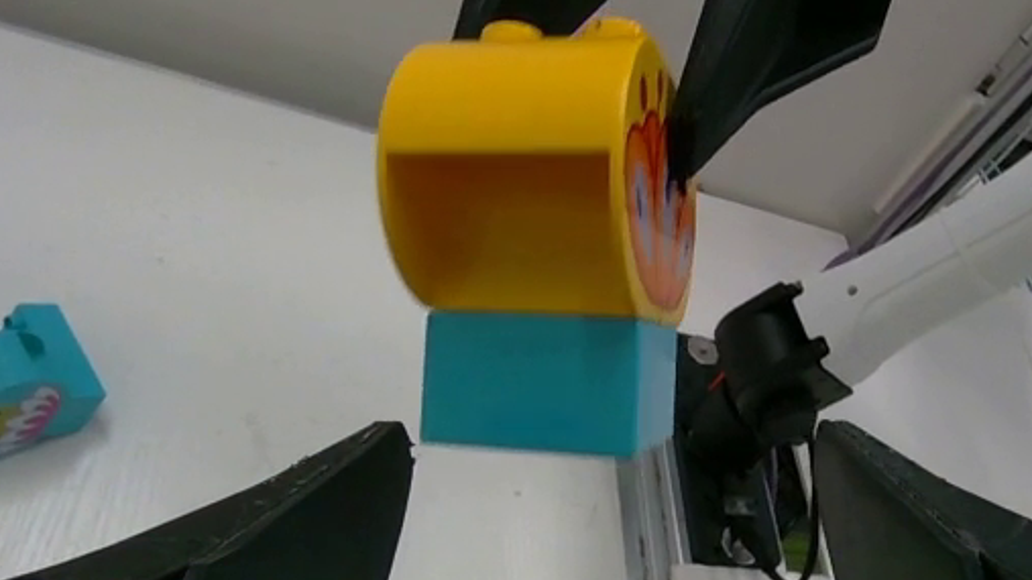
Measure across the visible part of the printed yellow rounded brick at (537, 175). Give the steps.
Actual span ≈ 3.8 cm
Opposite edges: (537, 31), (537, 312)
Apparent span = 312 − 31 = 281 px
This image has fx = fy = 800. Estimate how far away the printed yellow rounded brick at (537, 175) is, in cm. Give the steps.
Distance from the camera = focal length × actual span / apparent span = 800 × 3.8 / 281 = 10.8 cm
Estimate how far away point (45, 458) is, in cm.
40.1
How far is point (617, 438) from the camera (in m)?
0.112
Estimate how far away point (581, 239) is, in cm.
10.4
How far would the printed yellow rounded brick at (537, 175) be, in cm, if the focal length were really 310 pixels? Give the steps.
Distance from the camera = focal length × actual span / apparent span = 310 × 3.8 / 281 = 4.2 cm
